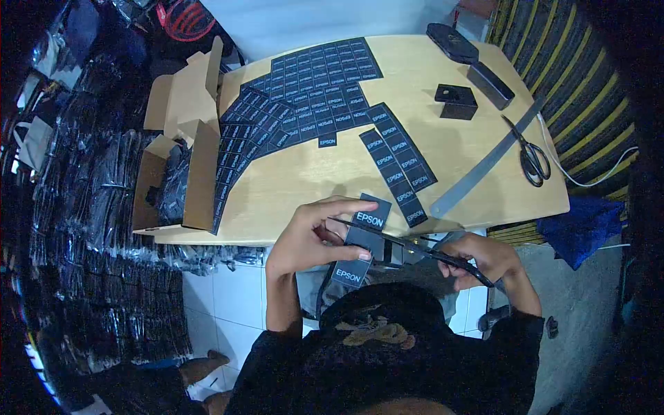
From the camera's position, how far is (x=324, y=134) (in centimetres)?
43.1

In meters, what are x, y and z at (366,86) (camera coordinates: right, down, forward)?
(0.110, -0.289, 0.431)

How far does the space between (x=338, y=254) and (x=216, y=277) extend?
4.225ft

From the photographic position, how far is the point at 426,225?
34.1cm

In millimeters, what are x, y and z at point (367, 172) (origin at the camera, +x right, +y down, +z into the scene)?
(90, -70, 390)

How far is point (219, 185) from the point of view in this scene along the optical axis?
0.47 metres

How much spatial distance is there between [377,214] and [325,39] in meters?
0.58

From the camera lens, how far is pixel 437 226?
0.33 metres

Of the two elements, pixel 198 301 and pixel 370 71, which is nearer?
pixel 370 71

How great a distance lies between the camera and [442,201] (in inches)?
13.43

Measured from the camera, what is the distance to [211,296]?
123.4 centimetres

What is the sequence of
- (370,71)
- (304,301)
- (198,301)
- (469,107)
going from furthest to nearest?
(198,301) > (304,301) > (370,71) > (469,107)

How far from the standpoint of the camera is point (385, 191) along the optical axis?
37.6 centimetres

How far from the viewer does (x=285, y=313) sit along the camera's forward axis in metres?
0.30

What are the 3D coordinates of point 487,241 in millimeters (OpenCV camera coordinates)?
(221, 42, 213)

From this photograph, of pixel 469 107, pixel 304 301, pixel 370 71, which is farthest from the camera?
pixel 304 301

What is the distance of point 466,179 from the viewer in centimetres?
33.5

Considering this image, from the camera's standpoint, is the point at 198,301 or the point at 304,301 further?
the point at 198,301

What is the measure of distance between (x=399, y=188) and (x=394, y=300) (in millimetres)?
276

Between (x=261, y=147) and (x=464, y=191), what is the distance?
17.35 inches

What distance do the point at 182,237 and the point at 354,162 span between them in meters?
0.47

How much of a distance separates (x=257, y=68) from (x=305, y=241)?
0.59m
